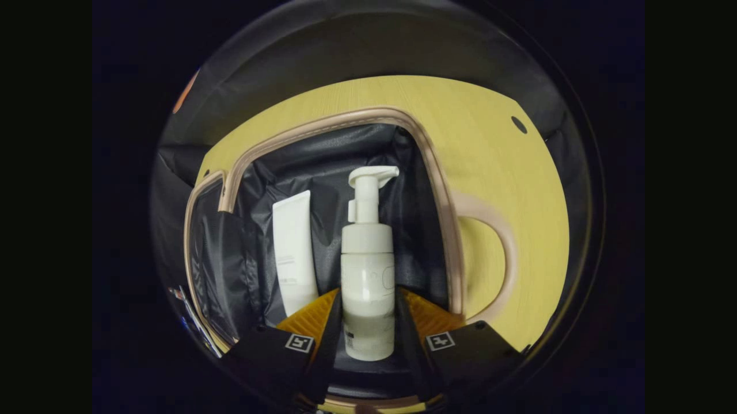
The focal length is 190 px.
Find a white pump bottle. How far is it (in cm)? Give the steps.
Location: (367, 270)
Endpoints: (341, 262), (394, 264)
Size in the image = sqrt((394 - 341)**2 + (264 - 262)**2) = 53 px
Actual size ~ 3.5 cm
Depth = focal length * actual size / size in the image = 190 * 3.5 / 53 = 12.5 cm
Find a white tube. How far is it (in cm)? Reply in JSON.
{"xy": [293, 247], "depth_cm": 18.2}
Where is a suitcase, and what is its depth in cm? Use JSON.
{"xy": [439, 190], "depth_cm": 12.0}
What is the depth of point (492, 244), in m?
0.21
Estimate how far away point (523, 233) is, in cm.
19.9
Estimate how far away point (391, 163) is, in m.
0.18
